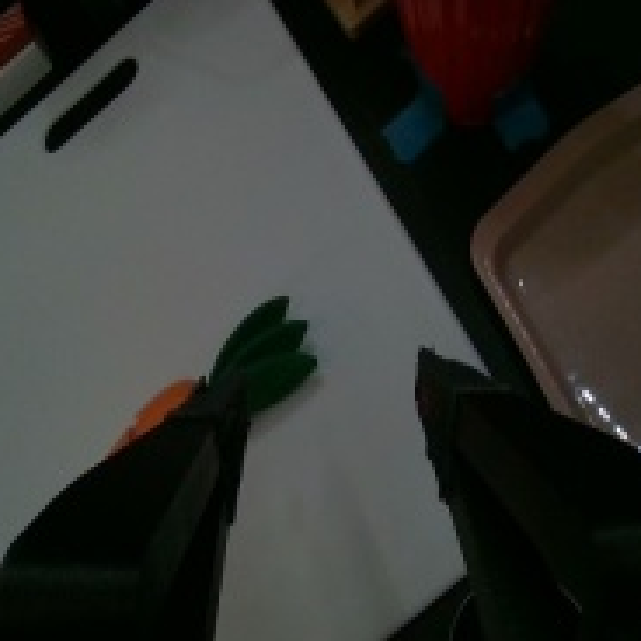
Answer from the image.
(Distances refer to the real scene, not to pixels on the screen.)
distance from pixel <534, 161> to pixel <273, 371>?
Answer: Roughly 16 centimeters in a straight line.
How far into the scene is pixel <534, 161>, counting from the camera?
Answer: 28 centimeters or so.
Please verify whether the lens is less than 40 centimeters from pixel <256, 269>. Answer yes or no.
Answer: yes
